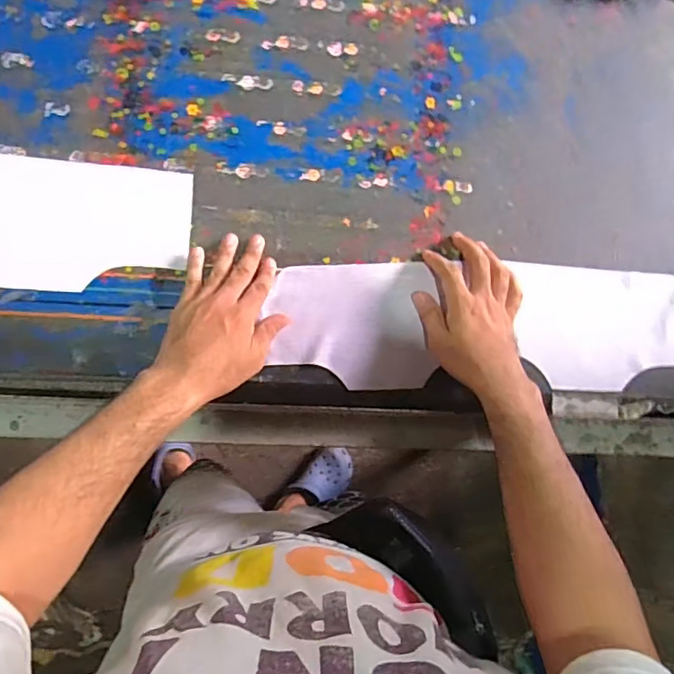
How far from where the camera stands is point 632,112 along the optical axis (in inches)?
26.72

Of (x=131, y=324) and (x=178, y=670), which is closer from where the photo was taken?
(x=178, y=670)

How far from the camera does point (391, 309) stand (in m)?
0.598

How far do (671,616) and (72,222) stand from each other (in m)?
1.431

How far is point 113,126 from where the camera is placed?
60.3 cm

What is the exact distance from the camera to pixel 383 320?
59.5 cm

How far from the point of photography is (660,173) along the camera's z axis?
674mm

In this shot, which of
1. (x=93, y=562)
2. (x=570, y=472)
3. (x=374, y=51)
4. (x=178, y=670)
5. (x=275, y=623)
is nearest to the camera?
(x=178, y=670)

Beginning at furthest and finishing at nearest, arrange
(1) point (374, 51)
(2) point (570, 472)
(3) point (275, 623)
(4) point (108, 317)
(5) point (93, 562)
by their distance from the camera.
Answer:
(5) point (93, 562)
(1) point (374, 51)
(4) point (108, 317)
(2) point (570, 472)
(3) point (275, 623)

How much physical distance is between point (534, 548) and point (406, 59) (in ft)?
1.811

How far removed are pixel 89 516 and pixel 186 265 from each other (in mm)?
279

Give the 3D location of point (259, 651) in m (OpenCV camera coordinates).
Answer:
(-0.046, 0.190, 0.302)

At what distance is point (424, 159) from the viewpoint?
0.630 meters

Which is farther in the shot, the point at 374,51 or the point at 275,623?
the point at 374,51

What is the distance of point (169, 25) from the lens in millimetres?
632

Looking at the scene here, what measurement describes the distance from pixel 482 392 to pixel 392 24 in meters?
0.444

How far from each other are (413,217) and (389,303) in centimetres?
10.1

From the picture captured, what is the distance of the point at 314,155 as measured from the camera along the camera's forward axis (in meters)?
0.619

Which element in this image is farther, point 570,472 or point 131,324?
point 131,324

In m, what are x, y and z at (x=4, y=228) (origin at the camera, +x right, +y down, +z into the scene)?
(-0.344, -0.109, 0.569)

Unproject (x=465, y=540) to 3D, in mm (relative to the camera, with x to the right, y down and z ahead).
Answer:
(338, 536, 1349)

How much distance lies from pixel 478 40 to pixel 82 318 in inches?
21.87

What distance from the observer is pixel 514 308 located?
579mm
